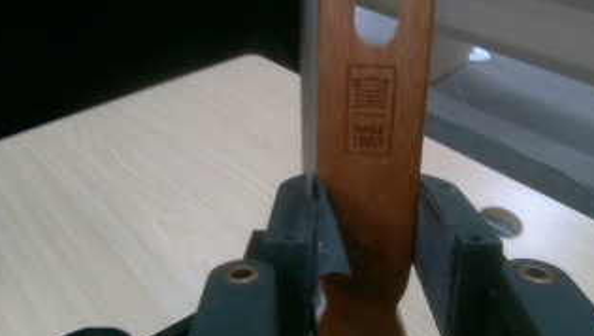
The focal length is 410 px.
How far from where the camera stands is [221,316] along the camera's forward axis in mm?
60

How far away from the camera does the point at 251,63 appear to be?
747 millimetres

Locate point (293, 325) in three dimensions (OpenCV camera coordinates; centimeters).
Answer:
(-0.1, 3.0, 7.6)

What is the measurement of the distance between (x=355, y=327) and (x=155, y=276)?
34.3 centimetres

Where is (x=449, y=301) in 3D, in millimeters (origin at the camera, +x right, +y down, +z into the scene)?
(29, 25, 75)

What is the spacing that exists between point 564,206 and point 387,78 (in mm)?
493

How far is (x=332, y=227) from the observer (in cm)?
9.4

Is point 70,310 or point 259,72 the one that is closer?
point 70,310

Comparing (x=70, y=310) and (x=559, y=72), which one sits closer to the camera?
(x=70, y=310)

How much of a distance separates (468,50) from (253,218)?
2.309 m

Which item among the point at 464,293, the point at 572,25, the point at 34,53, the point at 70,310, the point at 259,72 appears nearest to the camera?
the point at 464,293

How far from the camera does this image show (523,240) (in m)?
0.432

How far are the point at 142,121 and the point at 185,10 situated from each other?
79.7 centimetres

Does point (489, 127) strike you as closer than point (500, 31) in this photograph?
No

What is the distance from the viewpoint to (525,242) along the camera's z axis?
1.408ft

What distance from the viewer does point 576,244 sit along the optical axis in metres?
0.427

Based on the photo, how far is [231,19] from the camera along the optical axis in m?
1.442

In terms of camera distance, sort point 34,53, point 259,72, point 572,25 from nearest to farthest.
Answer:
point 259,72 → point 34,53 → point 572,25

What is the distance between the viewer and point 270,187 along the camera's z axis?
1.635ft

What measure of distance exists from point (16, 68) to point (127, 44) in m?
0.285

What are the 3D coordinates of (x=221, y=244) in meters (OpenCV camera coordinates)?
(-0.078, 0.080, 0.433)

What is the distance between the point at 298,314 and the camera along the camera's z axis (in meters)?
0.076

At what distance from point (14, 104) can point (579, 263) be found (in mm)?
1133
